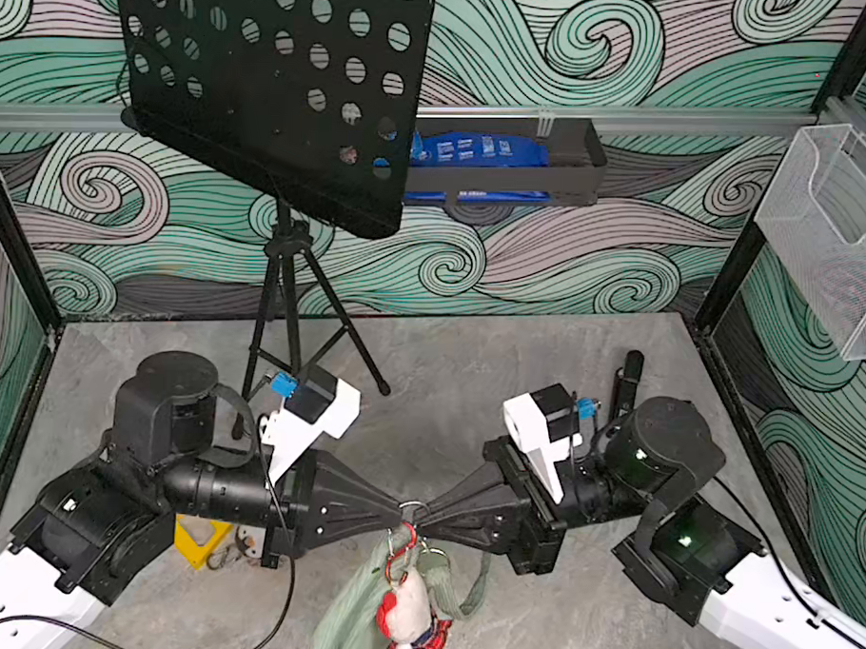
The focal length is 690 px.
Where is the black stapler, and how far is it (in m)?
(628, 377), 1.104 m
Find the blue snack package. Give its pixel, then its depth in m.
(448, 148), 0.944 m
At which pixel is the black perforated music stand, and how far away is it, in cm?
(289, 52), 68.3 cm
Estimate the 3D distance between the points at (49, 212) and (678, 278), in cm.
107.0
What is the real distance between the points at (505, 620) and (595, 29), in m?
0.771
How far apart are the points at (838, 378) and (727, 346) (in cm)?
28.5
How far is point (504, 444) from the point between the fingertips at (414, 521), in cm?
10.1
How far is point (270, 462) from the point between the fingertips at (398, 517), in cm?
11.0
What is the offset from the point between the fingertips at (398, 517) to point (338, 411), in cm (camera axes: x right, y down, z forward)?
-4.6, -8.6, -5.9
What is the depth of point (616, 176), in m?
1.060
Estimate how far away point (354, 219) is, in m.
0.744
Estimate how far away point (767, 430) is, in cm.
111.0
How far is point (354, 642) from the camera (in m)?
0.558
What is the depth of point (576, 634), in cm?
87.4
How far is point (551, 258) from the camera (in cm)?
118.2
